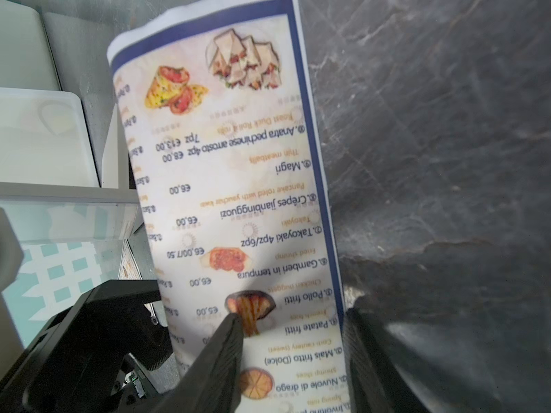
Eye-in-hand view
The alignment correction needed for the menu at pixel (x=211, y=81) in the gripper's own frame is 30 mm left and 86 mm up.
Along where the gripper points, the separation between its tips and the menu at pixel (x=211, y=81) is 33 mm.
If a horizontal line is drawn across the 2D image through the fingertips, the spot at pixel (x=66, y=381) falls below it.
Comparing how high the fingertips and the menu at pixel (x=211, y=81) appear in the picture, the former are lower.
